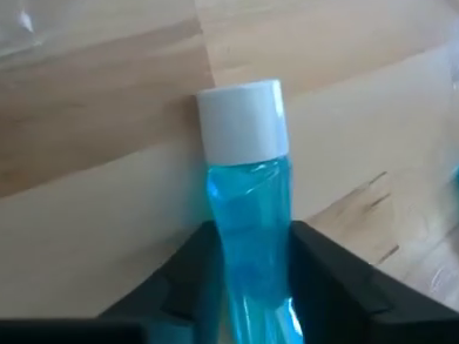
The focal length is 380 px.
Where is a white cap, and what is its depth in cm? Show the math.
Location: (244, 123)
Endpoints: (201, 131), (284, 117)
Span in pixels = √((284 - 201)² + (131 - 117)²) = 84 px
Real span ≈ 1.9 cm
Distance from the camera = focal length × real span / span in pixels = 380 × 1.9 / 84 = 8.6 cm
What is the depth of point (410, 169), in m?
0.14
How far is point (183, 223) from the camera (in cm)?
8.8
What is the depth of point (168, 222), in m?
0.09
